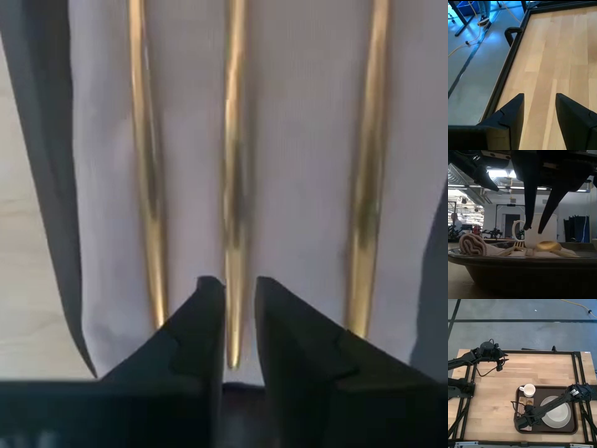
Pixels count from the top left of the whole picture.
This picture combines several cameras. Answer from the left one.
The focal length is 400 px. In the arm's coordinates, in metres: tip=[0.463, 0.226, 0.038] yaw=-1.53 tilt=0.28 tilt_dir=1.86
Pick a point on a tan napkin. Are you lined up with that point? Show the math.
Tan napkin: at (293, 150)
Going straight down, the gripper lands at: (261, 243)
Gap right in the image ~ 0.007 m
Gap up in the image ~ 0.032 m
Image right, in the arm's axes = (cos(yaw), sin(yaw)) = (cos(-1.53), sin(-1.53)) = (0.041, -0.999)
Image up, in the arm's axes = (-sin(yaw), cos(yaw)) = (0.999, 0.041)
Move = gap right * image right + gap up * image up = 0.007 * (0.041, -0.999) + 0.032 * (0.999, 0.041) = (0.032, -0.006) m
Target = tip + move = (0.463, 0.226) + (0.032, -0.006) = (0.495, 0.220) m
Distance to move = sqrt(0.032**2 + (-0.006)**2) = 0.033 m
Lined up (within 0.02 m)? 0.033 >= 0.02, so no
